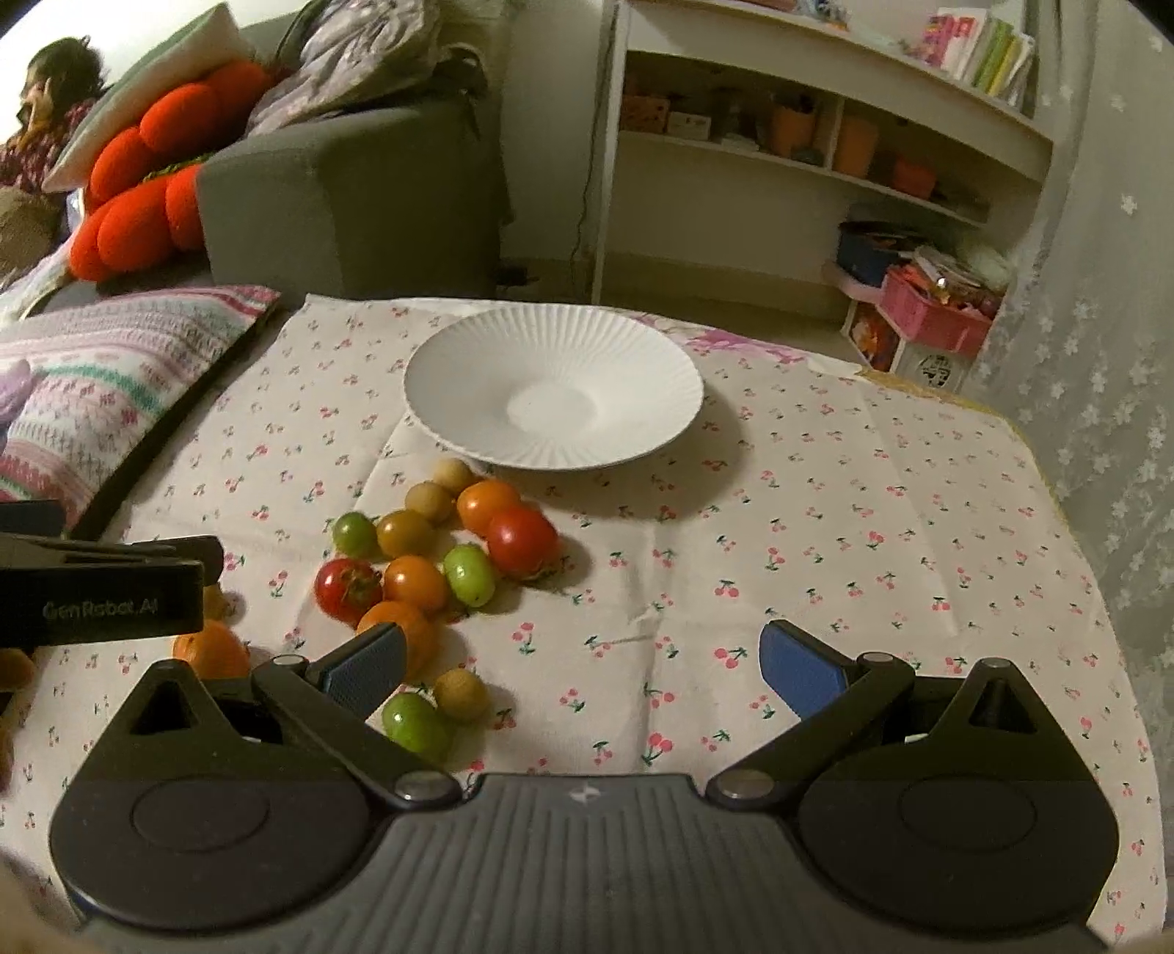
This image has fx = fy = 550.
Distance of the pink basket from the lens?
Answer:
0.956 m
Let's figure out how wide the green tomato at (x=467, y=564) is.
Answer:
0.024 m
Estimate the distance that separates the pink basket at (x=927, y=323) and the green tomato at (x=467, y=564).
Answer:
1.122 m
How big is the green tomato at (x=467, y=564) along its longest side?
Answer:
0.034 m
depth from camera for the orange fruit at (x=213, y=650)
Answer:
0.211 m
